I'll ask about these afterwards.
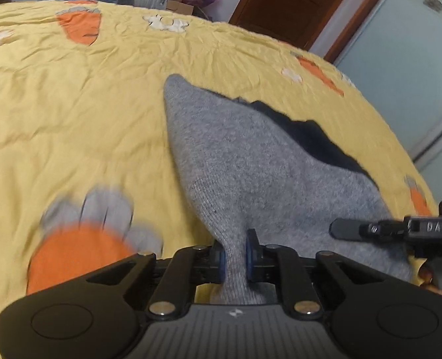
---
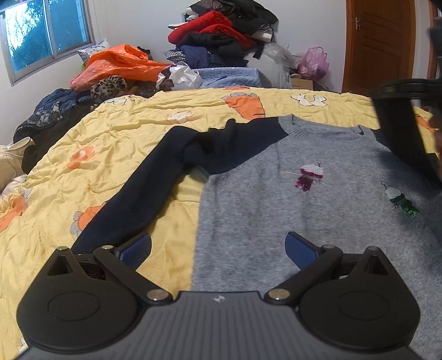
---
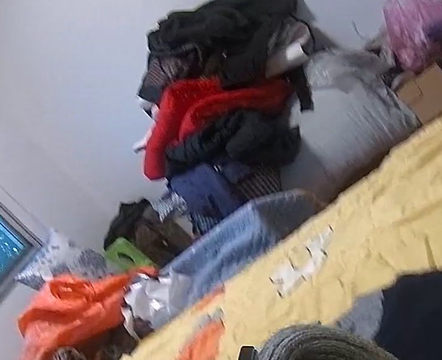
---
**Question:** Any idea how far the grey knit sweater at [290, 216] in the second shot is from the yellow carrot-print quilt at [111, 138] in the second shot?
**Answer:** 0.401 m

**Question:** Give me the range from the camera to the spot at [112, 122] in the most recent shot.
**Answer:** 2.735 m

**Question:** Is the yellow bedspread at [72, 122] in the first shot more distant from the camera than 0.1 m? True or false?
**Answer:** true

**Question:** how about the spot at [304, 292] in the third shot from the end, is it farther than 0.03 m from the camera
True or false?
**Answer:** true

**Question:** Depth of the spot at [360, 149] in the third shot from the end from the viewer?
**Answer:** 0.419 m

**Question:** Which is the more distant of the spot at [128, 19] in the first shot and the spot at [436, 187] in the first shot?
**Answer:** the spot at [436, 187] in the first shot

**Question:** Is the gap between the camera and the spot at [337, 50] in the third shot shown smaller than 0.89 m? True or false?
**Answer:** false

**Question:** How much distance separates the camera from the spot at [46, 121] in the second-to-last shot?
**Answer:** 0.575 m

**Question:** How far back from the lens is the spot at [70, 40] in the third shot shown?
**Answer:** 2.559 m

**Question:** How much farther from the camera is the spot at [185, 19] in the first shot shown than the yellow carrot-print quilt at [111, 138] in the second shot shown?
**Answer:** 0.078 m

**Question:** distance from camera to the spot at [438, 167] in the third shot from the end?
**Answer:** 0.659 m

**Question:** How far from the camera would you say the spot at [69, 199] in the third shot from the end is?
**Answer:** 0.167 m

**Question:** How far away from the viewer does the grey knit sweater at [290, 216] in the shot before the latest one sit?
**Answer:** 0.220 m

